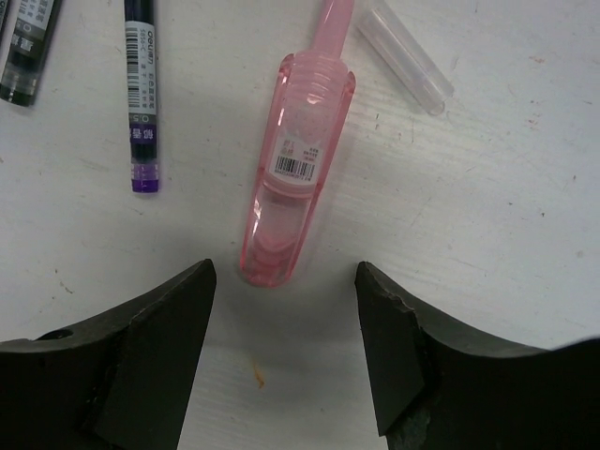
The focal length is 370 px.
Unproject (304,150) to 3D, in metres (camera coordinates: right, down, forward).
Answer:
(0.001, -0.028, 0.128)

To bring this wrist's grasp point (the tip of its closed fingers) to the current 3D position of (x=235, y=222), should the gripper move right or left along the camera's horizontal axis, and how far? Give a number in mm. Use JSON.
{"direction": "left", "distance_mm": 19}

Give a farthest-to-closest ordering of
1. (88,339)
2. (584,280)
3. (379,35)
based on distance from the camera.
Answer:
1. (584,280)
2. (379,35)
3. (88,339)

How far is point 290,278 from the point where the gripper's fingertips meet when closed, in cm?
0.4

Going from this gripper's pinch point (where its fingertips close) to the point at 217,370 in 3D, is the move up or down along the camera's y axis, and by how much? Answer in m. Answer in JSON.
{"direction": "down", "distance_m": 0.045}

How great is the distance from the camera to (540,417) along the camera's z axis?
0.146ft

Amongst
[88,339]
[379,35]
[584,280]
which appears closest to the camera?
[88,339]

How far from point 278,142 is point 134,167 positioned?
0.181 ft

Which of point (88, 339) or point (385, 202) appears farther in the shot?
point (385, 202)

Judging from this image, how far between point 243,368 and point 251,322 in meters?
0.02

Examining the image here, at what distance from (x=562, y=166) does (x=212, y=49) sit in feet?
0.46

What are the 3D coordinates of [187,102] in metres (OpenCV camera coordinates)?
(-0.042, -0.048, 0.136)

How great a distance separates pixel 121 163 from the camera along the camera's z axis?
0.14 m

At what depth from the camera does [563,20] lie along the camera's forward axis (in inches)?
5.05

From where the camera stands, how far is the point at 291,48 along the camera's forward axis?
0.433 feet

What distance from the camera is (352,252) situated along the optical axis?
0.15 metres

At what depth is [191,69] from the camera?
0.439ft

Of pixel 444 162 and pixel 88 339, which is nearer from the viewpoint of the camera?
pixel 88 339

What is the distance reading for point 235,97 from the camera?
136 millimetres

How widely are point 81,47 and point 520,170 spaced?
0.561 feet

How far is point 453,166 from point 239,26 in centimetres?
9.4

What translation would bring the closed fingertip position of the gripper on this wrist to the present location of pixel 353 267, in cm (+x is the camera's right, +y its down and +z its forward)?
(2.8, -0.1, 0.1)

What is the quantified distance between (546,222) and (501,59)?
0.214 ft

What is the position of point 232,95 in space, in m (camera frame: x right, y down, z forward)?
(-0.025, -0.050, 0.136)

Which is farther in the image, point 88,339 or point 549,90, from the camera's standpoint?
point 549,90

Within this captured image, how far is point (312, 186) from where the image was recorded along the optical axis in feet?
0.43

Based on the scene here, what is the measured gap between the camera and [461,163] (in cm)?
14.0
